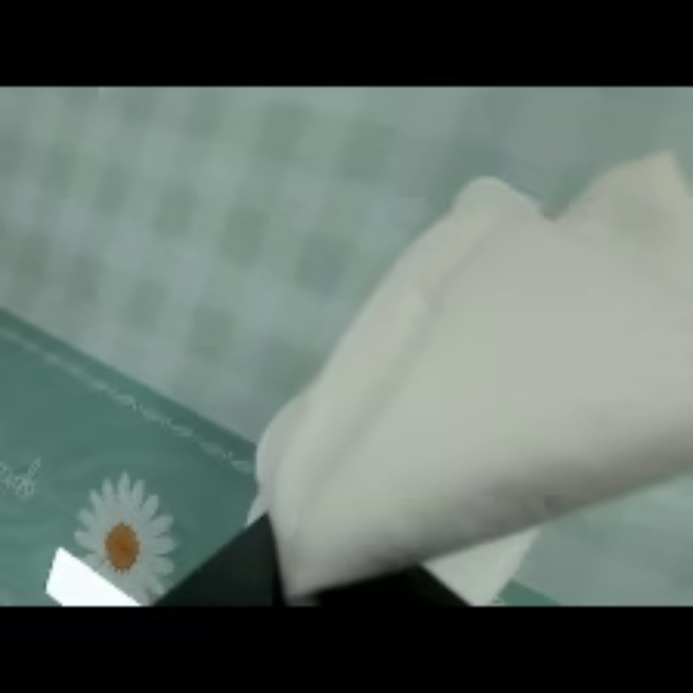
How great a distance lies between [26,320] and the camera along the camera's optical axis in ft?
2.369

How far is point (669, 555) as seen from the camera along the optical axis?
0.408 meters

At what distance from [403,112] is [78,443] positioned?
16.28 inches

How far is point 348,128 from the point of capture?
52.0 centimetres

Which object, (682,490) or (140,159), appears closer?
(682,490)

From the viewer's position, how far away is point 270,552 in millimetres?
161

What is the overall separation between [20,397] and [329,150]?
0.406 m

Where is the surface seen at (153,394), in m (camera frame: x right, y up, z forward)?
(-0.131, -0.008, 0.627)

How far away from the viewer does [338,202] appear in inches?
20.70

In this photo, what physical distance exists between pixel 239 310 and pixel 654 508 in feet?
1.089

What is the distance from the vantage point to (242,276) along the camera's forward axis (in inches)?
22.71

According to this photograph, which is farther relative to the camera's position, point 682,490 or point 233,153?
point 233,153

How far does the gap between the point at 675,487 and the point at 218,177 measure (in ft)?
1.339

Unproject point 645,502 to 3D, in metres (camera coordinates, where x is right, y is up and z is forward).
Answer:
(0.200, -0.069, 0.414)

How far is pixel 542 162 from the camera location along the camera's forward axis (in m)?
0.445

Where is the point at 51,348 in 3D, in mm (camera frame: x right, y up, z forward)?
(-247, 37, 701)

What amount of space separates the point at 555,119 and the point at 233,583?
40.1 cm

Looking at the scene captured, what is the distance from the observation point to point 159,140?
0.625 metres

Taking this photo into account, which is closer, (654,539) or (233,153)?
(654,539)

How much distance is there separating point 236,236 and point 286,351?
0.107 m

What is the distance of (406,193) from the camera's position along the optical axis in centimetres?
49.6
